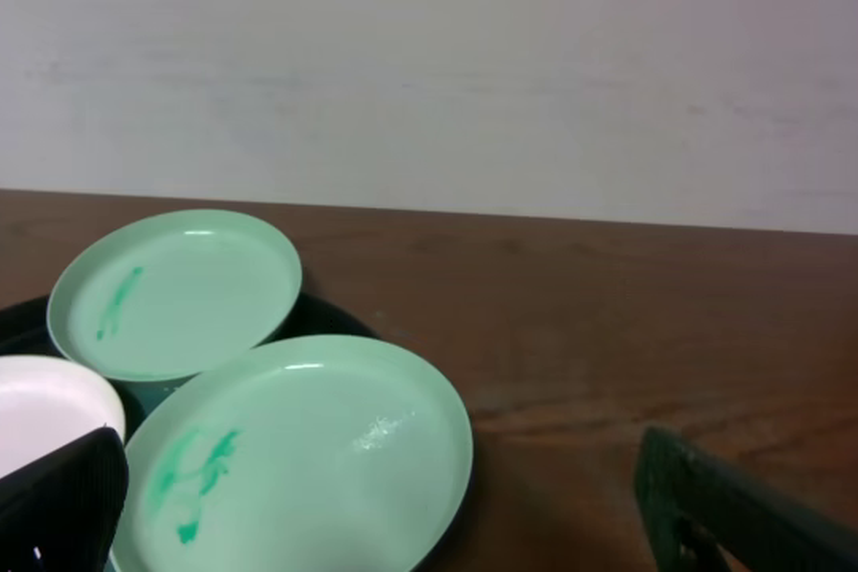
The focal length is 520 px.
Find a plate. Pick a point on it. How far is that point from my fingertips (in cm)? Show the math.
Where the fingertips would meet: pixel (370, 473), depth ~ 9.5 cm
Plate: pixel (177, 293), depth ~ 40.6 cm
Forward = object depth - fingertip depth = 40.6 - 9.5 = 31.1 cm
Right of the fingertips ~ -15.3 cm
Down from the fingertips ~ -2.8 cm
Distance = sqrt(forward**2 + right**2 + down**2) = sqrt(31.1**2 + (-15.3)**2 + (-2.8)**2) = 34.8 cm
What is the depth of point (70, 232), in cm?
56.1
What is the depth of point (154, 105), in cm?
58.1
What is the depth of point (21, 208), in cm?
61.9
